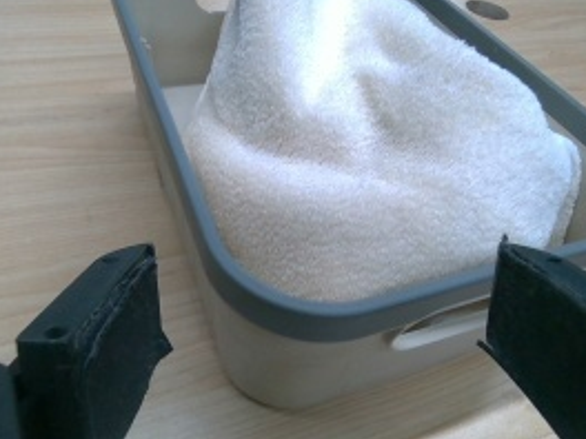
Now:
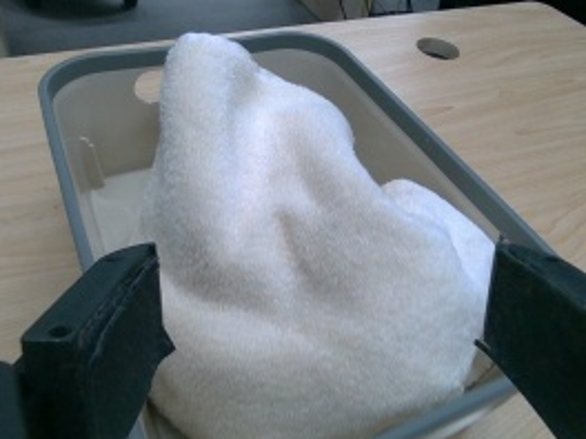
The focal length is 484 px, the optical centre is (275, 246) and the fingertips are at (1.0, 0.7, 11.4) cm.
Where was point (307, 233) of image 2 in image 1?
[389, 88]
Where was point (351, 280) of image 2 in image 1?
[438, 127]
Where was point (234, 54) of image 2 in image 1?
out of view
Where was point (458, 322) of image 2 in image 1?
[544, 180]
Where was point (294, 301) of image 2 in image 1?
[372, 153]
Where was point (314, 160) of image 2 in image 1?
[394, 29]
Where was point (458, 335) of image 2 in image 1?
[543, 194]
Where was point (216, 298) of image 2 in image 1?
[289, 152]
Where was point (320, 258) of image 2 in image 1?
[404, 109]
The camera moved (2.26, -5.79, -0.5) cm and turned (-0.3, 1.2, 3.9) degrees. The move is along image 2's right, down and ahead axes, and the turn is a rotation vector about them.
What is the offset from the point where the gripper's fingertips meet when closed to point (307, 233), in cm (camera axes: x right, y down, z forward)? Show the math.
Same point in image 1: (389, 88)
Lens distortion: small
Without the rotation = (389, 88) rotated by (0.3, -1.2, -3.9) degrees = (368, 79)
Disparity in y = 79 - 233 = -154 px
Pixels from centre = 79 - 246 = -167 px
Depth = (focal length · move down - pixels from centre · move ahead) / disparity = (484 · (-5.79) - (-167) · (-0.5)) / (-154) = (-2802.36 - 83.5) / (-154) = -2885.86 / (-154) = 18.7 cm
Right of the camera = (x - centre x) · depth / focal length = (307 - 275) · 18.7 / 484 = 1.2 cm
Down from the camera = (y - centre y) · depth / focal length = (233 - 246) · 18.7 / 484 = -0.5 cm
From the fingertips = (right, down, depth) - fingertips = (1.2, -0.5, 18.7) - (1.0, 0.7, 11.4) = (0.2, -1.2, 7.3) cm
Between the fingers? no
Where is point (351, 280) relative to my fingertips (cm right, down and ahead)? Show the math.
Same point in image 1: (438, 127)
Lens distortion: small
Without the rotation = (438, 127) rotated by (0.3, -1.2, -3.9) degrees = (419, 115)
Disparity in y = 115 - 280 = -165 px
Pixels from centre = 115 - 246 = -131 px
Depth = (focal length · move down - pixels from centre · move ahead) / disparity = (484 · (-5.79) - (-131) · (-0.5)) / (-165) = (-2802.36 - 65.5) / (-165) = -2867.86 / (-165) = 17.4 cm
Right of the camera = (x - centre x) · depth / focal length = (351 - 275) · 17.4 / 484 = 2.7 cm
Down from the camera = (y - centre y) · depth / focal length = (280 - 246) · 17.4 / 484 = 1.2 cm
From the fingertips = (right, down, depth) - fingertips = (2.7, 1.2, 17.4) - (1.0, 0.7, 11.4) = (1.7, 0.5, 6.0) cm
Between the fingers? no
